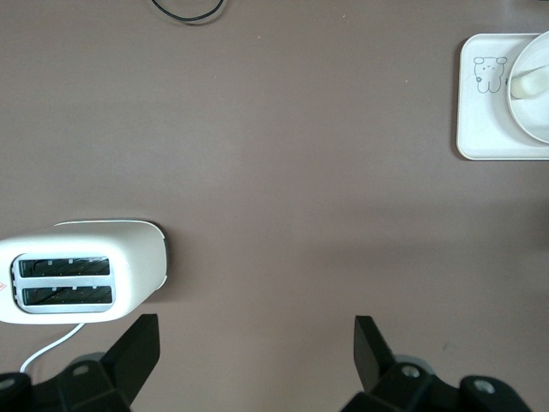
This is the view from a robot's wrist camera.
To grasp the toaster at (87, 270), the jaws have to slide left.
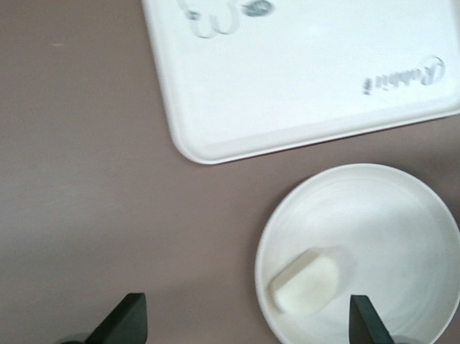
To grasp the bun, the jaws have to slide right.
